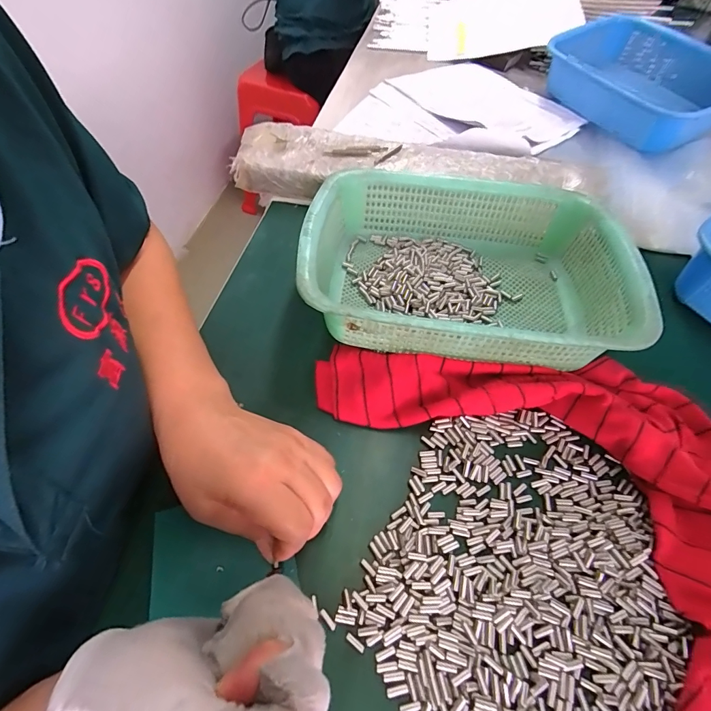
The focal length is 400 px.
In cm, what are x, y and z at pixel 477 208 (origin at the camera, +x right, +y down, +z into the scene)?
(13.4, -16.2, 43.7)

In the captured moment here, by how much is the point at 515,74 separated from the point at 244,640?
1002 mm

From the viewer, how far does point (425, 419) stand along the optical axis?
1.091 ft

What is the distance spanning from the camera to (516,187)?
0.425 meters

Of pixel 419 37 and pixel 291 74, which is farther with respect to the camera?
pixel 291 74

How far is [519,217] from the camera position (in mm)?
444

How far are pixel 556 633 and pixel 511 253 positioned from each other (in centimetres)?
36.6

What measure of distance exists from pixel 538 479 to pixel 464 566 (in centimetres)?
9.5

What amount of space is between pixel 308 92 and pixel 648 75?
925 mm

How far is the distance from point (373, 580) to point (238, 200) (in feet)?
5.525

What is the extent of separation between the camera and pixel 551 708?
23.6 cm

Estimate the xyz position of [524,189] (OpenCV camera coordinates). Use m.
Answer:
(0.181, -0.178, 0.426)

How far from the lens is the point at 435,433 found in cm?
33.6

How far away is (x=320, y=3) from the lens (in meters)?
1.131

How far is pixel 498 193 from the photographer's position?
1.414 ft

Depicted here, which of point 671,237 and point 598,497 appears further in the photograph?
point 671,237

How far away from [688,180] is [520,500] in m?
0.569

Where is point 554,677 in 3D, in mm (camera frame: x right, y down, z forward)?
(123, 199, 245)

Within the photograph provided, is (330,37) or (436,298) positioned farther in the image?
(330,37)

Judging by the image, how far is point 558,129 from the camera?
0.647m

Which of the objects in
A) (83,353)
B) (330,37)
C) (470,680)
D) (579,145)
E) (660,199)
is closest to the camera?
(83,353)

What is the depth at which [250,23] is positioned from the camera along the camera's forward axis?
129.5 centimetres

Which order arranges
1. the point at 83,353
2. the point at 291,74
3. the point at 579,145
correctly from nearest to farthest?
1. the point at 83,353
2. the point at 579,145
3. the point at 291,74
